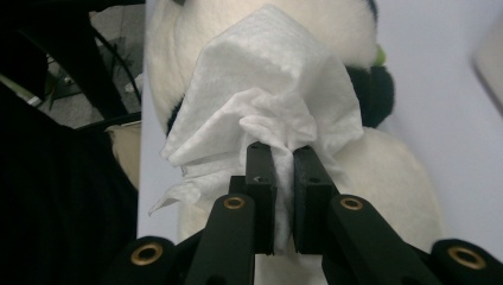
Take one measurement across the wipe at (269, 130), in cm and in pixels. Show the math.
Actual span ≈ 7.0 cm
Opposite edges: (185, 98), (332, 155)
Span in the image = sqrt((332 - 185)^2 + (155 - 98)^2) = 158 px
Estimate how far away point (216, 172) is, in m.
0.12
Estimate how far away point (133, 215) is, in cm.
33.0
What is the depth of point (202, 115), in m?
0.11
